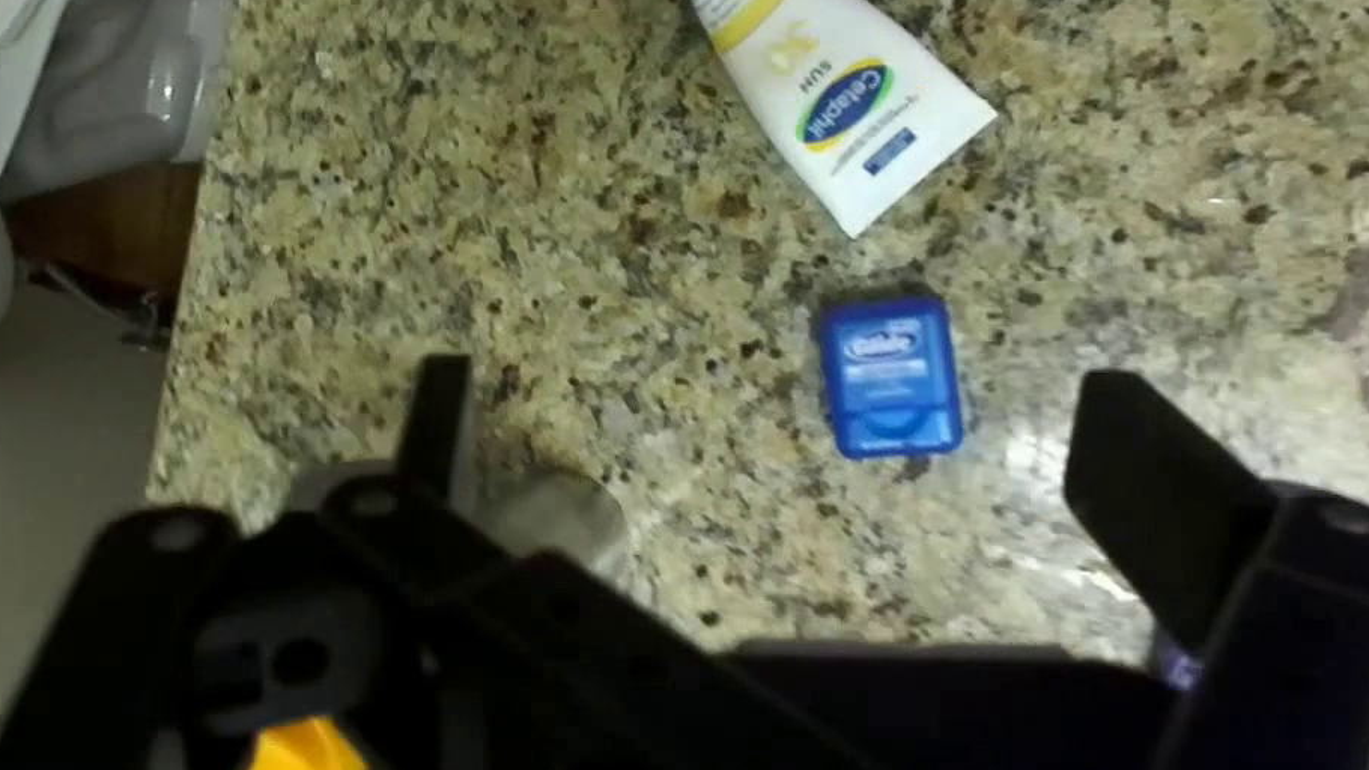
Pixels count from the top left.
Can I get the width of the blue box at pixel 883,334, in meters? 0.041
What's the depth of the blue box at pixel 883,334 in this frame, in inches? 14.1
